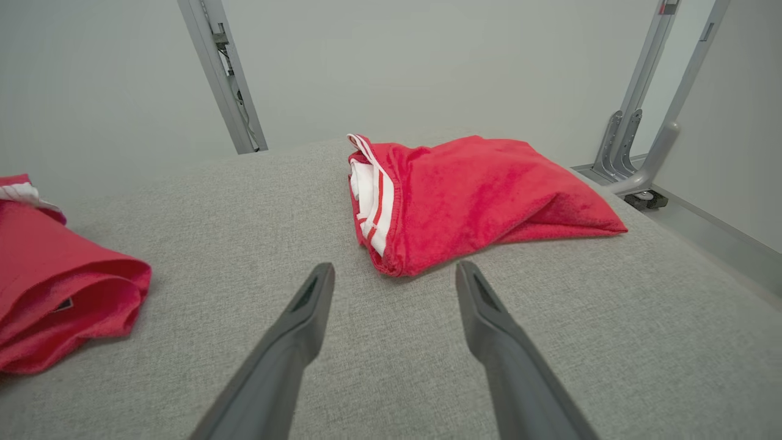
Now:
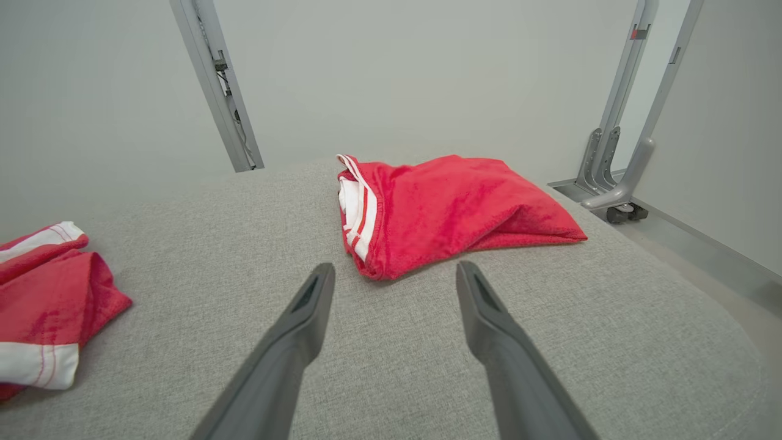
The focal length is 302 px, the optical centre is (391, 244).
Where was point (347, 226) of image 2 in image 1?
[361, 215]
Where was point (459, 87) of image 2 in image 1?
[474, 64]
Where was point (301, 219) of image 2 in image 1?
[308, 205]
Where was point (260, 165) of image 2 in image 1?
[264, 147]
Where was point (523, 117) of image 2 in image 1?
[541, 97]
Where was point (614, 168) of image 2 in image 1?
[634, 154]
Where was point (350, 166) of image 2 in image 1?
[363, 147]
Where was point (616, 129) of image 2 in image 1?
[637, 112]
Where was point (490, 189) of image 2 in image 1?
[520, 174]
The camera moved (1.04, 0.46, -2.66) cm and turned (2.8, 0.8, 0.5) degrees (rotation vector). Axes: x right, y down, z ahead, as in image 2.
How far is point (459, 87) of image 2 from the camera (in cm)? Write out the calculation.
Match in image 1: (474, 64)
Lens distortion: small
Without the rotation = (474, 64) rotated by (-2.8, -0.8, -0.5) degrees = (466, 83)
Parallax in x = 466 - 459 = 7 px, too small to triangulate
Depth by eye ≈ 75.5 cm
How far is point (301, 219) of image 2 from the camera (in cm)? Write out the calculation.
Match in image 1: (308, 205)
Lens distortion: small
Without the rotation = (308, 205) rotated by (-2.8, -0.8, -0.5) degrees = (304, 221)
Parallax in x = 304 - 301 = 3 px, too small to triangulate
Depth by eye ≈ 30.3 cm
